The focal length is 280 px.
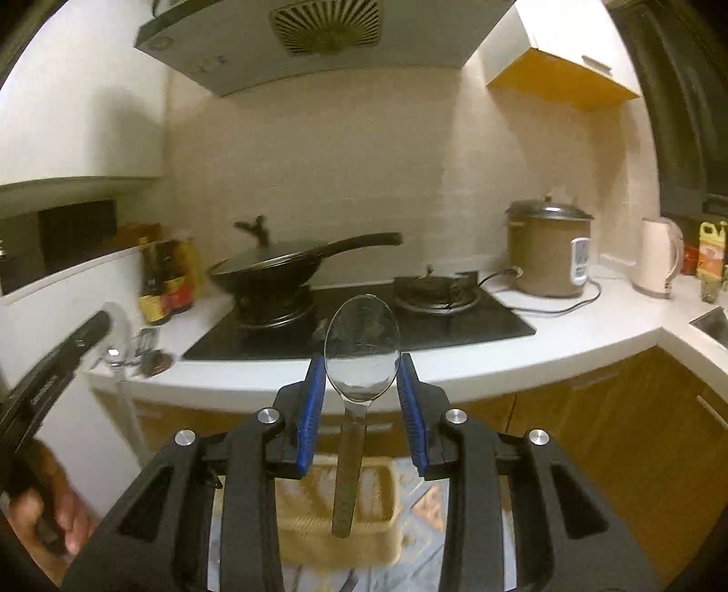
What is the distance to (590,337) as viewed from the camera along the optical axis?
1.334 ft

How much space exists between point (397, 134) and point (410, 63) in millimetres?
285

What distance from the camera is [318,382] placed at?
0.330 ft

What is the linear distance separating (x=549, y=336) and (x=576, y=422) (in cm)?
25.3

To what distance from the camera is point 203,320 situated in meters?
0.704

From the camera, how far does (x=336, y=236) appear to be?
2.983 ft

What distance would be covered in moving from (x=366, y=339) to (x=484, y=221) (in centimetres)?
90.0

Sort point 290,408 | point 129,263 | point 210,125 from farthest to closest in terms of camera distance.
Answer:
point 210,125 → point 129,263 → point 290,408

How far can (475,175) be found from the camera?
2.727 feet

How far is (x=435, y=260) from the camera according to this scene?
36.43 inches

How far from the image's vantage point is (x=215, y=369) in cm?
45.4

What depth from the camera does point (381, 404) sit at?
0.398 meters

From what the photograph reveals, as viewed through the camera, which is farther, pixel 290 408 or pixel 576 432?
pixel 576 432

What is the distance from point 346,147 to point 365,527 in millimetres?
933

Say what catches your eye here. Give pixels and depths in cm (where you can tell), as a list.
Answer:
- yellow basket (386, 519)
- patterned rug (427, 501): 28.6 cm
- clear plastic spoon (361, 346)

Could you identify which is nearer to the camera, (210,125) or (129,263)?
(129,263)

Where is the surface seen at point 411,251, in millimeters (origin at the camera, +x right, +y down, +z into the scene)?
(164, -152, 919)

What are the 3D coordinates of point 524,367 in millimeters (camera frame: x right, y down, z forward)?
(255, 111, 379)
